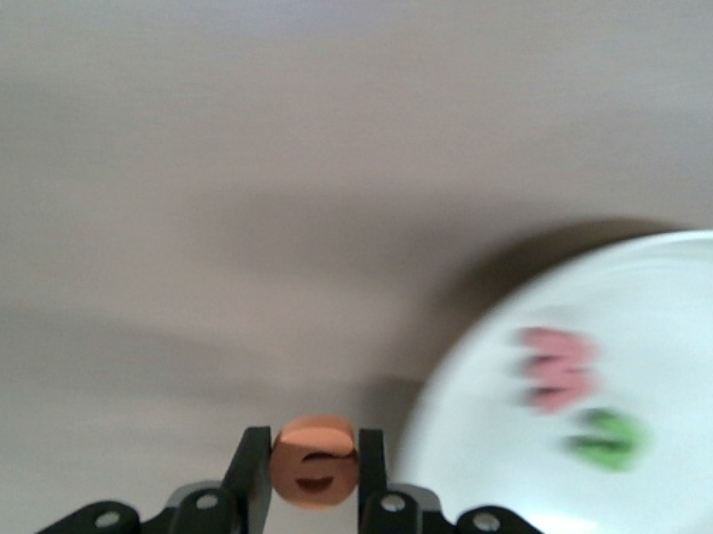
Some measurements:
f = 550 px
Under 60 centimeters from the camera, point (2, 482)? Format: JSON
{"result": true}
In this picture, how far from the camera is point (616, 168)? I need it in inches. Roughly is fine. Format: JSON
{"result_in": 8}
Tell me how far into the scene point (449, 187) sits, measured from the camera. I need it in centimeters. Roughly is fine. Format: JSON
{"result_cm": 20}
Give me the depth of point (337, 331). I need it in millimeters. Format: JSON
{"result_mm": 213}
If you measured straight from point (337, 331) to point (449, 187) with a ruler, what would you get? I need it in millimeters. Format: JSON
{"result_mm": 69}
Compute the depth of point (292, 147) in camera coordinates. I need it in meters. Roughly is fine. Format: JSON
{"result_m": 0.19}
